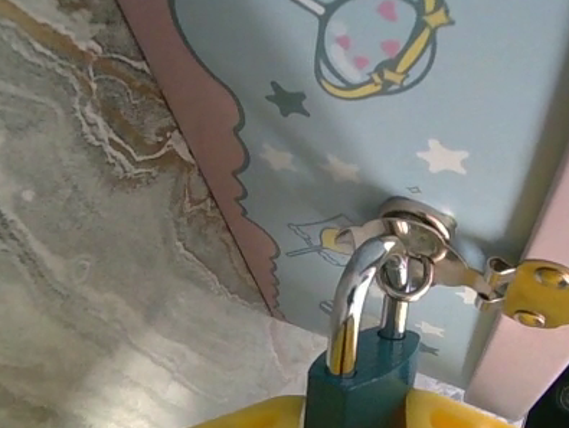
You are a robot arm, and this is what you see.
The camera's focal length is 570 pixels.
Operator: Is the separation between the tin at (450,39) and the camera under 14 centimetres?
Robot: Yes.
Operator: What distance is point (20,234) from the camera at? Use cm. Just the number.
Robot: 7.5
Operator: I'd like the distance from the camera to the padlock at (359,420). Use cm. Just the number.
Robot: 7.8
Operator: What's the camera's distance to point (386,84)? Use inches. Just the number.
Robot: 2.6
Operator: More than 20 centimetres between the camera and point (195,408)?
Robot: No.
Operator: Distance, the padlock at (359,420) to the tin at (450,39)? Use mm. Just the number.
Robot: 52
